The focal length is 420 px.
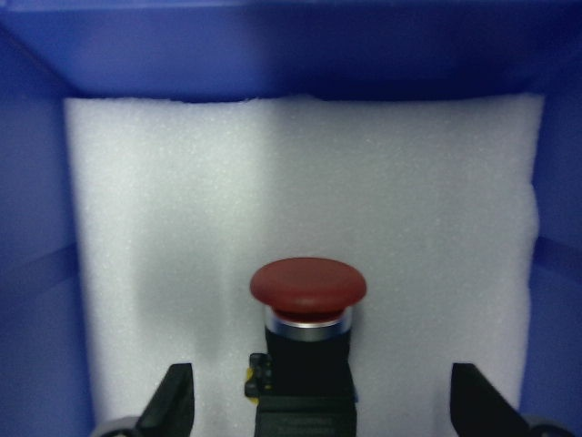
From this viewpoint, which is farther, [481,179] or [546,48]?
[481,179]

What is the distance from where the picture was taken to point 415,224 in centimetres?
15.8

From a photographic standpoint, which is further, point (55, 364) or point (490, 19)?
point (55, 364)

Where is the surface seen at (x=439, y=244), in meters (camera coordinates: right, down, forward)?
(0.055, 0.009, 0.159)

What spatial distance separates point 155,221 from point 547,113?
0.477 feet

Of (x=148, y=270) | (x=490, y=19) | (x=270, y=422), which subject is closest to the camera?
(x=490, y=19)

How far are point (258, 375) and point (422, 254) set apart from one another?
75 millimetres

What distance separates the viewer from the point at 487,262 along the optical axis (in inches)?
6.28

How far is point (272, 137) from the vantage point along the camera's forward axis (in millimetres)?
153

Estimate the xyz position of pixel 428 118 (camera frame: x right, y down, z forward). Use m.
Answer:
(0.049, -0.036, 0.152)

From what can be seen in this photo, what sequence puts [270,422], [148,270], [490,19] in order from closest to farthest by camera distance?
1. [490,19]
2. [270,422]
3. [148,270]

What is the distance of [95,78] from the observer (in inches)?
5.60

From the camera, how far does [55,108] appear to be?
14.4cm

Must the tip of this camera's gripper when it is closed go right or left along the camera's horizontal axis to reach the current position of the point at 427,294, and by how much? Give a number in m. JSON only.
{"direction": "right", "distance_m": 0.039}

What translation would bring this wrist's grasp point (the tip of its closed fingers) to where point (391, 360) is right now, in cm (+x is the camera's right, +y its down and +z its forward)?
(2.6, -0.2, 0.7)

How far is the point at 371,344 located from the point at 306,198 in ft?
0.208

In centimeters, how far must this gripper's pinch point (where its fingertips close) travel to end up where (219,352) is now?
4.2

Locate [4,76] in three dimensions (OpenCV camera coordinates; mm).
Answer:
(-83, -41, 120)

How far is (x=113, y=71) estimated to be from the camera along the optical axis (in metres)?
0.139

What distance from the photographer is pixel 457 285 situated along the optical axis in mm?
162

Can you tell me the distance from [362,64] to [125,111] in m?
0.084

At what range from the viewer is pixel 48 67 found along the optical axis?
5.33 inches

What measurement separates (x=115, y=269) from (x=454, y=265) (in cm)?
12.9

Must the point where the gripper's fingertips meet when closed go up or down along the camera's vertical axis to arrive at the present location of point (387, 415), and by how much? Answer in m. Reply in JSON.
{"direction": "down", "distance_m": 0.022}

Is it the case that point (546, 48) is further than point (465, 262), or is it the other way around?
point (465, 262)

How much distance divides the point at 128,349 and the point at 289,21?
5.23 inches

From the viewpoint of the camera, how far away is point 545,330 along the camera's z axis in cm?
15.2
